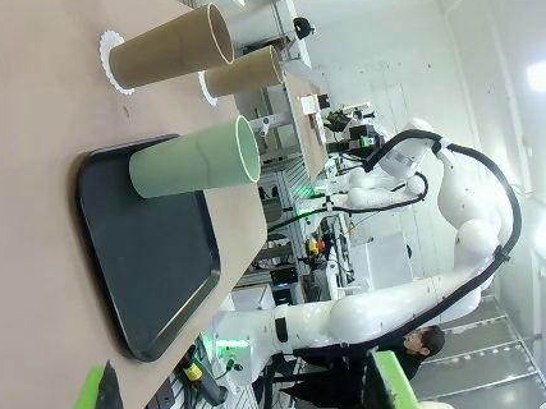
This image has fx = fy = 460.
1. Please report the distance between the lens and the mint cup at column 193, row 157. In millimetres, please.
Roughly 554 mm from the viewpoint.
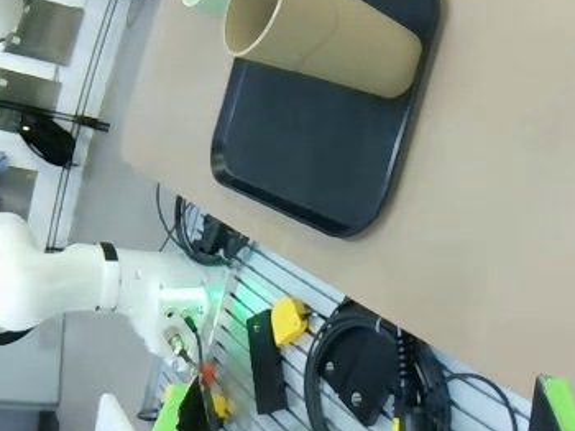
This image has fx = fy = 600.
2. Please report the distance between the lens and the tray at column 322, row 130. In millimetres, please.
Roughly 601 mm from the viewpoint.
